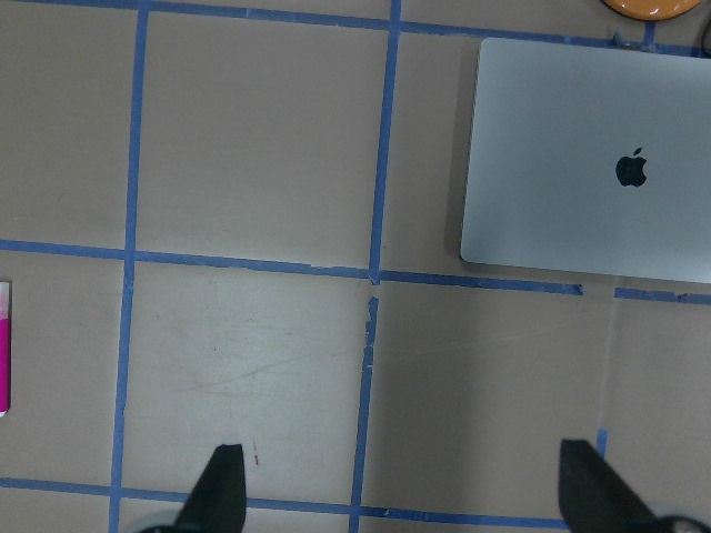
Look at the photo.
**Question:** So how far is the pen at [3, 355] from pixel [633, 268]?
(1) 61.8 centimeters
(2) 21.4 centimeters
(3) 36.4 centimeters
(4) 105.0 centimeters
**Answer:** 1

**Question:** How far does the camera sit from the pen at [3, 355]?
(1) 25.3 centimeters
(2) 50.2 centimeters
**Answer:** 2

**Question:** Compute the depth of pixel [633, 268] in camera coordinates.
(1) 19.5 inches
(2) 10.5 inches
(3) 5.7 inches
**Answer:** 1

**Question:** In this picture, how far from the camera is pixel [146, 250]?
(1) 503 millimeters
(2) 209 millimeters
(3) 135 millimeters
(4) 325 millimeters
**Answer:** 1

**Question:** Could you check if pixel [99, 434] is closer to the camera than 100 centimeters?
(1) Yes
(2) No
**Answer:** 1

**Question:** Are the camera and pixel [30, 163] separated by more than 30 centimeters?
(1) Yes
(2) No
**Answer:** 1

